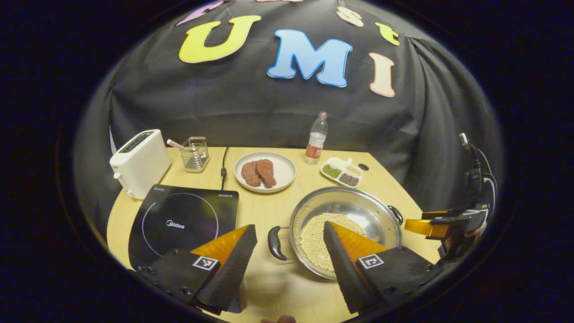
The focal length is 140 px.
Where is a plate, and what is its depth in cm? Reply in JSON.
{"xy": [284, 166], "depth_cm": 52.2}
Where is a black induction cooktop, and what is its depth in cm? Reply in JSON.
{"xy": [186, 216], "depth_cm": 24.7}
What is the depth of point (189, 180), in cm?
40.5
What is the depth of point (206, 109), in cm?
48.8
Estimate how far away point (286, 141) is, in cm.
65.0
